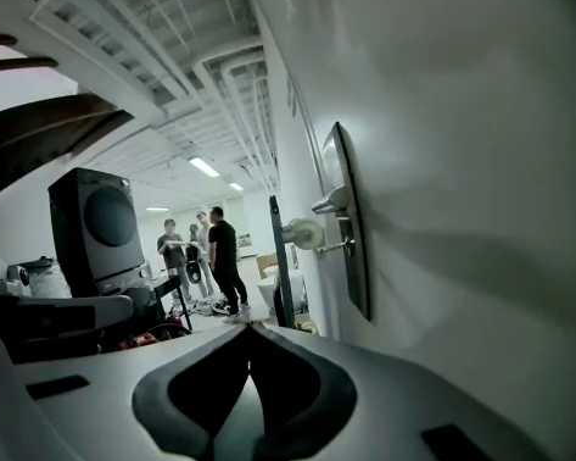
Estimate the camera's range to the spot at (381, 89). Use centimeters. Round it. Close to 15 cm.
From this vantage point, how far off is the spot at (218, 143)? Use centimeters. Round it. Roughly 277 cm.
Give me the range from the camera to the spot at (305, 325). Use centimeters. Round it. It's roughly 135 cm from the lens.
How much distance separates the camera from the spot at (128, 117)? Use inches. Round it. About 48 in.
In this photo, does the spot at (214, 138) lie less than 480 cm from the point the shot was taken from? Yes.
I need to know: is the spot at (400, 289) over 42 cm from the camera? No.
